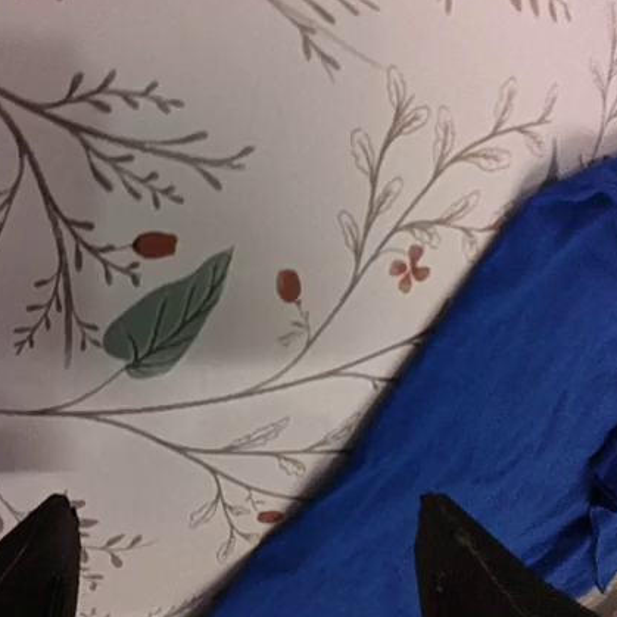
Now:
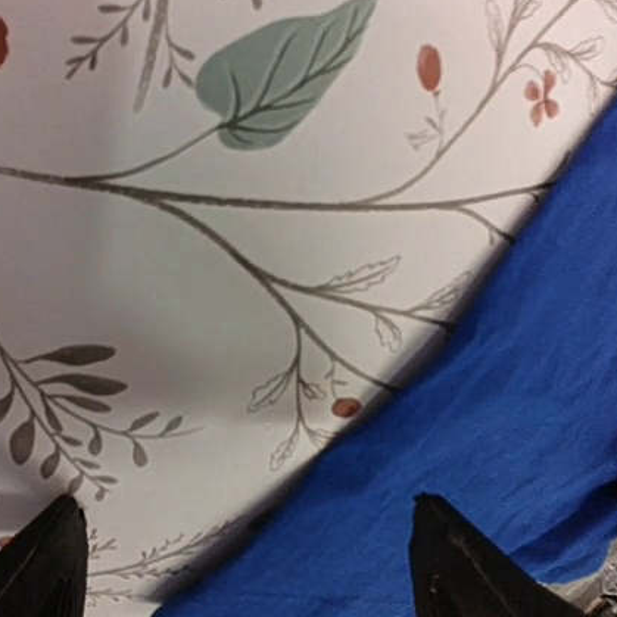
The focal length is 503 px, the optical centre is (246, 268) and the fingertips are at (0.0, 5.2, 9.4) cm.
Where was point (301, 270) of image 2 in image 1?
[208, 440]
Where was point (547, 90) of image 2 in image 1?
[414, 261]
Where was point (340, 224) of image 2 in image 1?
[232, 408]
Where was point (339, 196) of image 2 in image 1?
[227, 391]
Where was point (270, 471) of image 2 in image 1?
[218, 563]
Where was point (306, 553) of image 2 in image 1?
[262, 616]
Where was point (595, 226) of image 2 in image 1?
[489, 345]
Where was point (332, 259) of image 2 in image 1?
[231, 430]
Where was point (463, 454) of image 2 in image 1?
[391, 533]
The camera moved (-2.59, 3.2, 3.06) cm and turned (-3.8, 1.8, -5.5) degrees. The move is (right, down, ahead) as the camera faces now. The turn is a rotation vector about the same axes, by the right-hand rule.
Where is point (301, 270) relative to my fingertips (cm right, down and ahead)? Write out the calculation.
Same point in image 1: (208, 440)
Lens distortion: too large to triangulate
Depth by eye ≈ 8.6 cm
Right of the camera = (x − centre x) × depth / focal length = (301 − 246) × 8.6 / 503 = 0.9 cm
Down from the camera = (y − centre y) × depth / focal length = (270 − 268) × 8.6 / 503 = 0.0 cm
Offset = (right, down, depth) − fingertips = (0.9, 0.0, 8.6) − (0.0, 5.2, 9.4) = (0.9, -5.2, -0.8) cm
Between the fingers? no
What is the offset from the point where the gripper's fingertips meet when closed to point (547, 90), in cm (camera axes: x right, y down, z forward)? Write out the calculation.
Same point in image 1: (414, 261)
Lens distortion: too large to triangulate
Depth by eye ≈ 8.9 cm
Right of the camera ≈ 6.4 cm
Down from the camera ≈ -3.8 cm
Offset = (right, down, depth) − fingertips = (6.4, -3.8, 8.9) − (0.0, 5.2, 9.4) = (6.4, -9.0, -0.5) cm
Between the fingers? no
